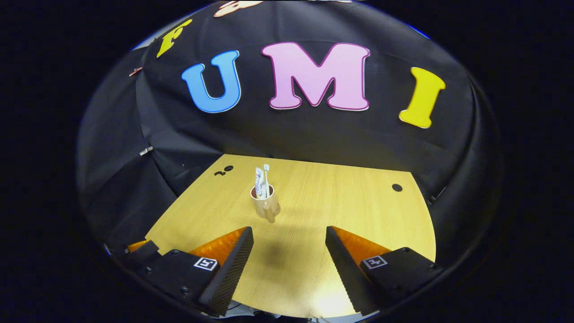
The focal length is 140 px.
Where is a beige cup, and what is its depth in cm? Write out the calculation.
Pixel: (267, 207)
Edge pixels: (254, 207), (276, 199)
Size in the image = √((276 − 254)² + (207 − 199)²) = 23 px
Real size ≈ 7.6 cm
Depth = focal length × real size ÷ size in the image = 140 × 7.6 ÷ 23 = 46.3 cm
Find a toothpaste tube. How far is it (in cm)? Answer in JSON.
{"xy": [260, 180], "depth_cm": 43.1}
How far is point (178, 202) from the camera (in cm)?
54.4
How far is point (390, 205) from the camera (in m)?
0.441
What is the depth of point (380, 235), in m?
0.349
